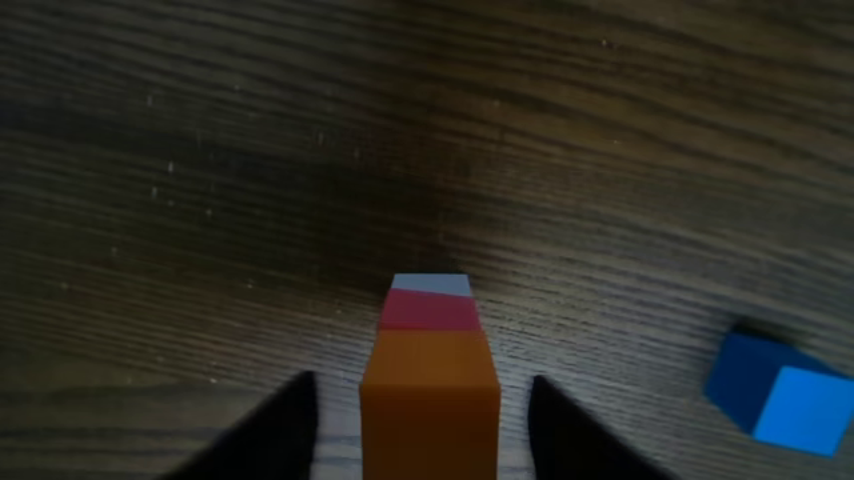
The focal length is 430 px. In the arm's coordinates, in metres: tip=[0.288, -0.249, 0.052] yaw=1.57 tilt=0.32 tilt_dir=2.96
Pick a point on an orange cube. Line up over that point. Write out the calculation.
Orange cube: pixel (430, 402)
Where the gripper would land: (418, 401)
Gap right in the picture ~ 0.003 m
Gap up in the picture ~ 0.008 m
Picture right, in the arm's axes = (cos(yaw), sin(yaw)) = (cos(1.57), sin(1.57)) = (0.001, 1.000)
Picture up, in the arm's axes = (-sin(yaw), cos(yaw)) = (-1.000, 0.001)
Move = gap right * picture right + gap up * picture up = 0.003 * (0.001, 1.000) + 0.008 * (-1.000, 0.001) = (-0.008, 0.003) m
New position = tip + move = (0.288, -0.249) + (-0.008, 0.003) = (0.280, -0.246) m
Distance to move = sqrt((-0.008)**2 + 0.003**2) = 0.009 m
Already lined up (within 0.02 m)? 0.009 < 0.02, so yes
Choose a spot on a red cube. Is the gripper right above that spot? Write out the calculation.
Red cube: pixel (430, 314)
Where the gripper would land: (418, 401)
Gap right in the picture ~ 0.003 m
Gap up in the picture ~ 0.013 m
Picture right, in the arm's axes = (cos(yaw), sin(yaw)) = (cos(1.57), sin(1.57)) = (0.001, 1.000)
Picture up, in the arm's axes = (-sin(yaw), cos(yaw)) = (-1.000, 0.001)
Move = gap right * picture right + gap up * picture up = 0.003 * (0.001, 1.000) + 0.013 * (-1.000, 0.001) = (-0.013, 0.003) m
New position = tip + move = (0.288, -0.249) + (-0.013, 0.003) = (0.275, -0.246) m
Distance to move = sqrt((-0.013)**2 + 0.003**2) = 0.013 m
Lined up (within 0.02 m)? 0.013 < 0.02, so yes
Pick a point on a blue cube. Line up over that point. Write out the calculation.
Blue cube: pixel (781, 392)
Where the gripper would land: (418, 401)
Gap right in the picture ~ 0.112 m
Gap up in the picture ~ -0.017 m (as if seen from straight overhead; perspective puts the point's pixel above the landing spot)
Picture right, in the arm's axes = (cos(yaw), sin(yaw)) = (cos(1.57), sin(1.57)) = (0.001, 1.000)
Picture up, in the arm's axes = (-sin(yaw), cos(yaw)) = (-1.000, 0.001)
Move = gap right * picture right + gap up * picture up = 0.112 * (0.001, 1.000) + (-0.017) * (-1.000, 0.001) = (0.017, 0.112) m
New position = tip + move = (0.288, -0.249) + (0.017, 0.112) = (0.305, -0.137) m
Distance to move = sqrt(0.017**2 + 0.112**2) = 0.113 m
Already lined up (within 0.02 m)? 0.113 >= 0.02, so no
